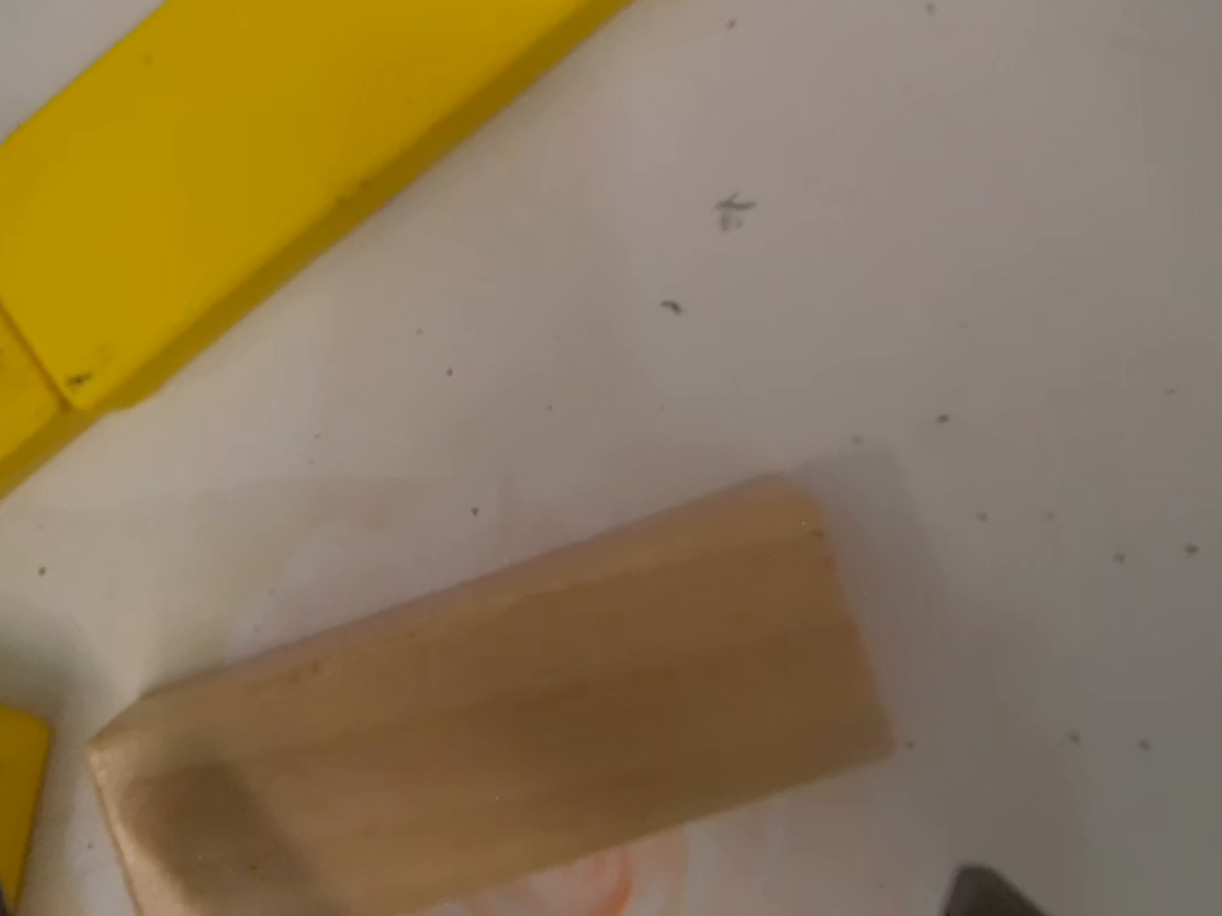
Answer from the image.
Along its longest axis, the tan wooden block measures 90 mm.
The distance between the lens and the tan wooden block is 108 mm.
